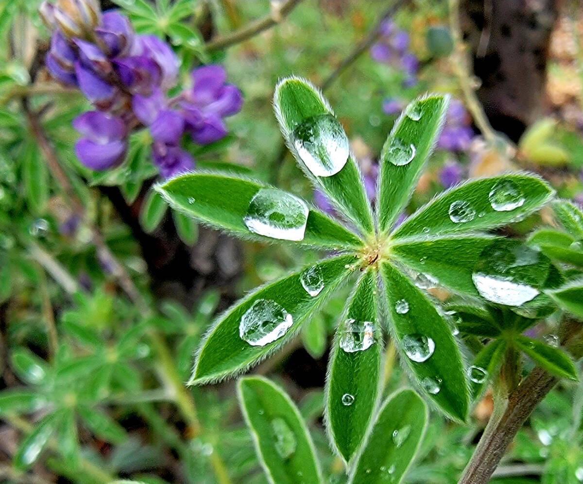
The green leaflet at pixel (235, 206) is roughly 0.8 centimeters across.
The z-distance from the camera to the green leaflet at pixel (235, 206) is 12.1 centimeters.
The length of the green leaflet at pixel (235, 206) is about 3.0 centimeters.
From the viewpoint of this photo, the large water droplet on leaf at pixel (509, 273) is 10.8 centimeters away.
